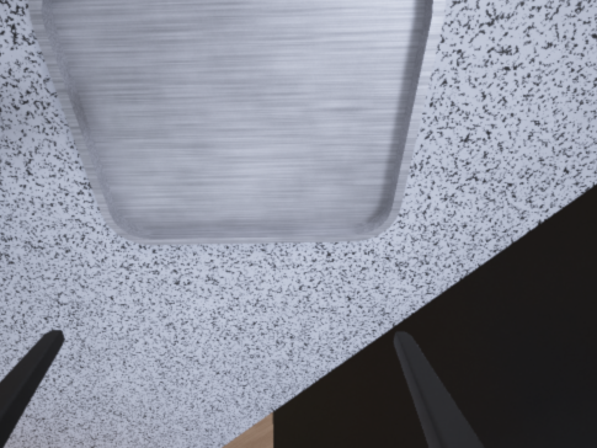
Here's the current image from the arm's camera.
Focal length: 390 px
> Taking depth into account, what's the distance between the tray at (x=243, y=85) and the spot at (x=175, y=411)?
17.8 in
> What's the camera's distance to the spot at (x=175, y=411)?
20.4 in
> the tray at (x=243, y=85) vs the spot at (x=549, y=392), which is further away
the spot at (x=549, y=392)
